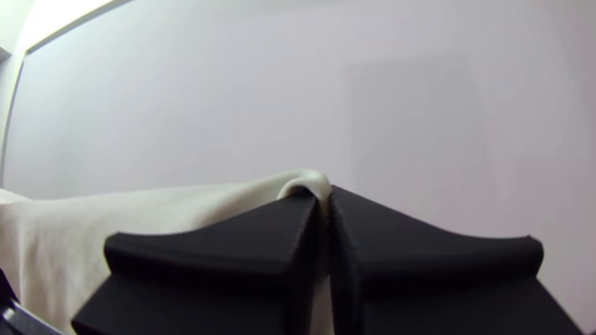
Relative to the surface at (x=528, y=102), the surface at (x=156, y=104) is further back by sixteen centimetres.
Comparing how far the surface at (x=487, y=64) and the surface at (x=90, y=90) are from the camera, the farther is the surface at (x=90, y=90).
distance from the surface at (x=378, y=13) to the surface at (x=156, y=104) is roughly forty-seven centimetres
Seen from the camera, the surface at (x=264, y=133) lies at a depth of fifty-one centimetres.
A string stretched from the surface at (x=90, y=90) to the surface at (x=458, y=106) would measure eighty-two centimetres.
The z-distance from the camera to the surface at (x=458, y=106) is forty-four centimetres.
